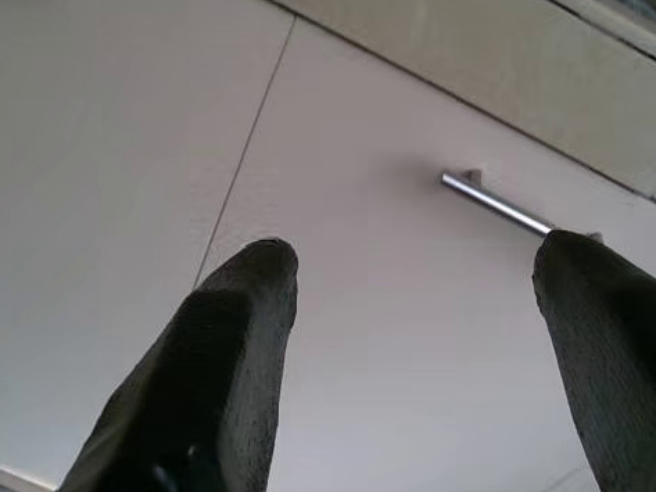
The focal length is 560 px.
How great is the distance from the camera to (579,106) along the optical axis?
0.303m

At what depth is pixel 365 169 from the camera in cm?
36.4

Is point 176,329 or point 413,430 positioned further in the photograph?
point 413,430

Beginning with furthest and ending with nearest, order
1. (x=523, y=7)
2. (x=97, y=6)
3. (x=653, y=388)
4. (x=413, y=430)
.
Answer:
1. (x=413, y=430)
2. (x=97, y=6)
3. (x=523, y=7)
4. (x=653, y=388)

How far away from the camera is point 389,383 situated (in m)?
0.477

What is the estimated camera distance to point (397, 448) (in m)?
0.528

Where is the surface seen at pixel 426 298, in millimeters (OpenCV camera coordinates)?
(73, 38, 413)

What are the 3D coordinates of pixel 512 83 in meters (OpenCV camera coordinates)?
(0.104, -0.092, 0.305)

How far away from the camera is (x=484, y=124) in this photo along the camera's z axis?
1.067ft

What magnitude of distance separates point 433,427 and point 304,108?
1.021 feet

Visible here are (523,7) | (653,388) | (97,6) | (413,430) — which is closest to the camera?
(653,388)

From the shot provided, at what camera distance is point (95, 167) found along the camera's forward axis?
0.414 meters

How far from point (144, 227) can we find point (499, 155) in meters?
0.270

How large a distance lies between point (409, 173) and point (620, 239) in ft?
0.473

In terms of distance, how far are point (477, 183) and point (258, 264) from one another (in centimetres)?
26.2

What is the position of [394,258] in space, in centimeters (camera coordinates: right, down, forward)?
(4.8, 0.8, 39.9)

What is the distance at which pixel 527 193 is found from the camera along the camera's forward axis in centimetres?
34.5

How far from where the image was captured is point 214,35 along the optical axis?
33.2 centimetres

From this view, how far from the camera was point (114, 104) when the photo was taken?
377mm

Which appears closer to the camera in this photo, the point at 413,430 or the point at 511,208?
the point at 511,208

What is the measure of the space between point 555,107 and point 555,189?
0.183ft

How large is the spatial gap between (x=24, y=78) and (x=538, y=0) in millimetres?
329

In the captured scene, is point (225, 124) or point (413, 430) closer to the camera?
point (225, 124)
